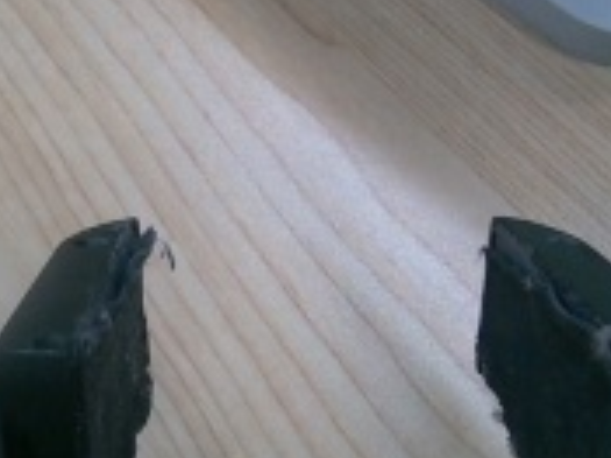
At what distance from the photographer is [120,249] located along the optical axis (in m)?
0.095

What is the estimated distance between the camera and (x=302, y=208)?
0.169m

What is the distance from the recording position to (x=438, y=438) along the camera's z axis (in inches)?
5.82

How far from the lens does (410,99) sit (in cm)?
17.4

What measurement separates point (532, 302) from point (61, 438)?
5.2cm

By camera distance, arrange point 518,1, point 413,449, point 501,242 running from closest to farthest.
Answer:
1. point 501,242
2. point 413,449
3. point 518,1

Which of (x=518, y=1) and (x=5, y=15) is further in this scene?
(x=5, y=15)

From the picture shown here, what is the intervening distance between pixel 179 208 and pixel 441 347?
0.066 m

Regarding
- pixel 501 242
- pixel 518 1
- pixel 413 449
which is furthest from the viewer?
pixel 518 1

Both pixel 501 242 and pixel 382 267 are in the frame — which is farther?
pixel 382 267

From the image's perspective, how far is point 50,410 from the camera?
0.072 metres

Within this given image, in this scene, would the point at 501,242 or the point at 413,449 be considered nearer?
the point at 501,242

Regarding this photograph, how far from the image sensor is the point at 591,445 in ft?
0.251

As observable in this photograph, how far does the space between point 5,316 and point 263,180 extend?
0.222 feet

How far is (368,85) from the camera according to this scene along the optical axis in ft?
0.579

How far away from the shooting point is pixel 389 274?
0.526ft

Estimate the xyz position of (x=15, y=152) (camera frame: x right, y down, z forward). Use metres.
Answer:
(-0.073, -0.019, 0.187)

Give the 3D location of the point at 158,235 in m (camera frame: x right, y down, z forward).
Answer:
(-0.034, 0.002, 0.172)

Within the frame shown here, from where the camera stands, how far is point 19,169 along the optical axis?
185 mm

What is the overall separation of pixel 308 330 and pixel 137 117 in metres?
0.069

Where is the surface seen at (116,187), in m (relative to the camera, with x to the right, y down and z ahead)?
(-0.045, -0.010, 0.179)

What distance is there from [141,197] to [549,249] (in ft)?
0.359

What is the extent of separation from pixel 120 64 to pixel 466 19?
0.085m
